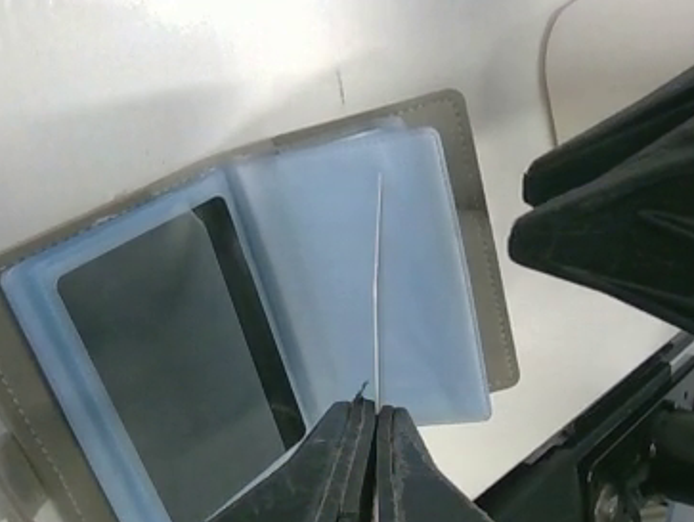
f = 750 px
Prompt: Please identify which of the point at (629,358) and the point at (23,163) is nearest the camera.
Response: point at (23,163)

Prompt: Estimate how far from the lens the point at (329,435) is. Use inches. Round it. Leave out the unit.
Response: 5

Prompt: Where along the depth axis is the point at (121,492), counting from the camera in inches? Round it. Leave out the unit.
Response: 8

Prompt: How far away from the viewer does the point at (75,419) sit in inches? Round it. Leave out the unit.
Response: 7

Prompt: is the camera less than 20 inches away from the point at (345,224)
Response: yes

